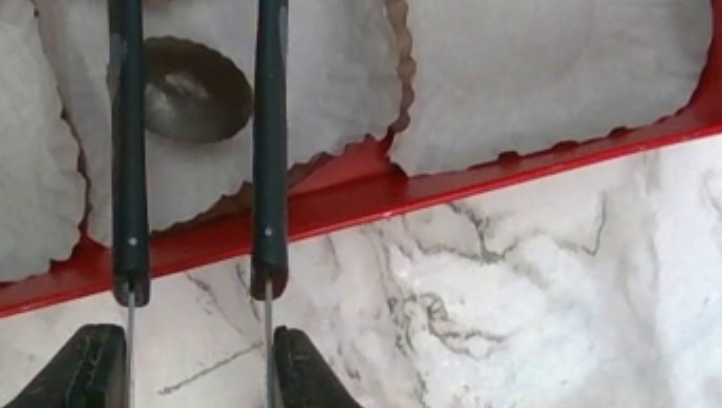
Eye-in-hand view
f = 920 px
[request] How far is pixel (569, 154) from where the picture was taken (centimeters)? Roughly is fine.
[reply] 22cm
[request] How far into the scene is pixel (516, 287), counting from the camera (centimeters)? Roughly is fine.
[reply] 27cm
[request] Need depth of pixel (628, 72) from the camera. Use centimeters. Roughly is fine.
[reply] 25cm
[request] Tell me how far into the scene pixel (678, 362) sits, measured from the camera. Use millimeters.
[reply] 278mm
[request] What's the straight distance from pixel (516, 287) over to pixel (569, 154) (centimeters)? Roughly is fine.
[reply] 6cm
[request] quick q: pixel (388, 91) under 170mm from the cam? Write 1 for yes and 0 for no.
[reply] 0
